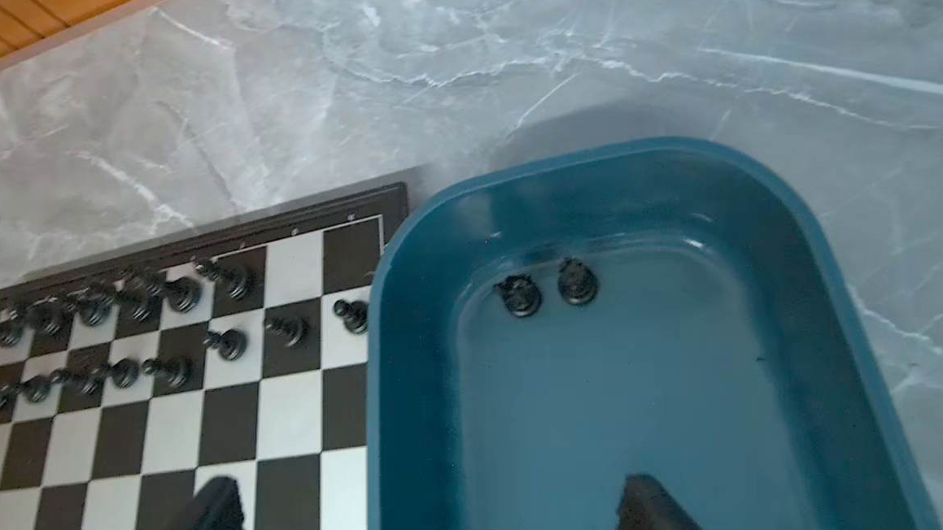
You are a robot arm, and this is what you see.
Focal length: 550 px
Operator: Which direction, right or left, do you sweep the black chessman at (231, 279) to get it farther from the gripper, as the camera sees it?
Robot: left
Operator: If the image were rotated 180 degrees, which side would the black chessman be on, left or right?
Robot: right
